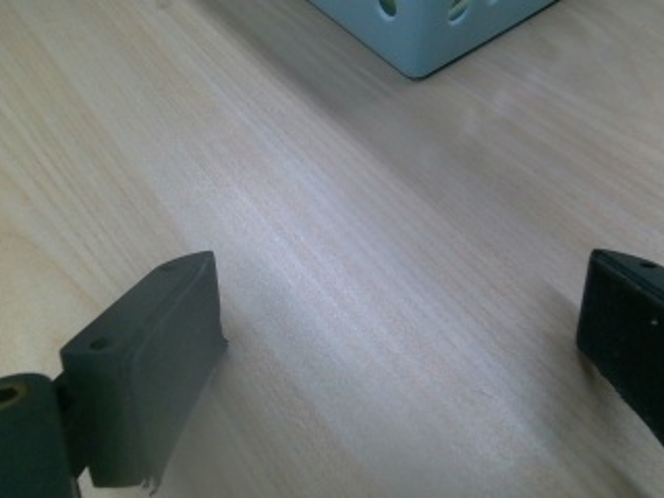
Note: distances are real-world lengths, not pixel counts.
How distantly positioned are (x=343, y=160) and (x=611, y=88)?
87 mm

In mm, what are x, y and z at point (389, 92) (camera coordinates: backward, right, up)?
(-139, 18, 49)

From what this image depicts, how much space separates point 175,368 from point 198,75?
0.107 m

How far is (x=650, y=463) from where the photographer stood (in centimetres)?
8.6

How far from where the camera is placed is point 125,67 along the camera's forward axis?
152 mm

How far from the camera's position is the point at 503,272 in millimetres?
108

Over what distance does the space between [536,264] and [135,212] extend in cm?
10.5

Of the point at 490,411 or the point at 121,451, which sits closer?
the point at 121,451

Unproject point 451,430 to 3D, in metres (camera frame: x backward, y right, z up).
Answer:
(-0.092, 0.025, -0.038)

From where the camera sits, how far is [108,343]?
6.2 cm

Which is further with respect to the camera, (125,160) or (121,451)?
(125,160)

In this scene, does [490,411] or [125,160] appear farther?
[125,160]

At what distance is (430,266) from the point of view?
0.361ft

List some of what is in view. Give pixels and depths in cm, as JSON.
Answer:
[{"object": "basket", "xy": [430, 32], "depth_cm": 12.5}]

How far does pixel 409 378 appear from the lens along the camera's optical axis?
98 mm

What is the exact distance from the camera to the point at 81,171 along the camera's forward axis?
0.433ft

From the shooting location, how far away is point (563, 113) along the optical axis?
13.0 cm

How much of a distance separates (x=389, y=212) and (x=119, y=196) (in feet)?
0.242
